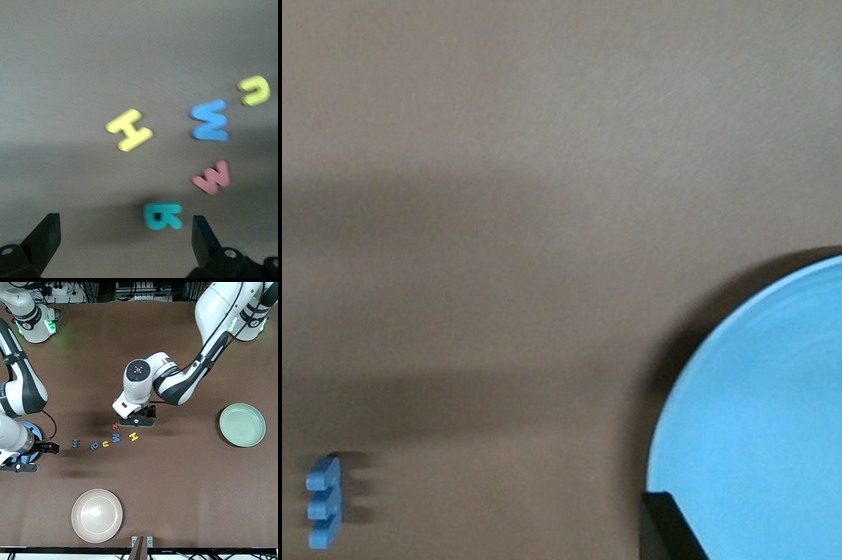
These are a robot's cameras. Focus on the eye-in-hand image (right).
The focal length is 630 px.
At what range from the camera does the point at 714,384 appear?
28.2 centimetres

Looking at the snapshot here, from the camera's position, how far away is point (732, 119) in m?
0.270

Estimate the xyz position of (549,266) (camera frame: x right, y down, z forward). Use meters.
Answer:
(-0.006, -0.006, 0.273)

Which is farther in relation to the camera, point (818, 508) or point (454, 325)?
point (818, 508)

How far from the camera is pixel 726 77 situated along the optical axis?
0.875 ft

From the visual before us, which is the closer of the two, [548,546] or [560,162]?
[560,162]

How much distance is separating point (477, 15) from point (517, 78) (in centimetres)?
3.0

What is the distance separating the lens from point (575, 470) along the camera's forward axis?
0.291 m

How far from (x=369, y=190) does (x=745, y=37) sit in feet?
0.553

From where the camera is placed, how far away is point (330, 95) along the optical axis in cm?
25.2

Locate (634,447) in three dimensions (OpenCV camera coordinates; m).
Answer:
(0.032, 0.077, 0.292)

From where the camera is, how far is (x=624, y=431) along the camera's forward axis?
29.0cm

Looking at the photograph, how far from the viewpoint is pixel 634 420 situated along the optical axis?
0.949ft

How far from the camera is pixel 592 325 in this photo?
28.0 cm

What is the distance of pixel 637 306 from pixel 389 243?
4.39 inches

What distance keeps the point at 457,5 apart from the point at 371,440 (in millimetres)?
193

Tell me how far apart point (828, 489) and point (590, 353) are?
127 mm

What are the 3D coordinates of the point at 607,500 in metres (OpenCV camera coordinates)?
(0.021, 0.103, 0.295)

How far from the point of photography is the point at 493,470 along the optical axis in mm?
288

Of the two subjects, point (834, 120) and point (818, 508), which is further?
point (818, 508)

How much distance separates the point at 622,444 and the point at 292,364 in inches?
6.06
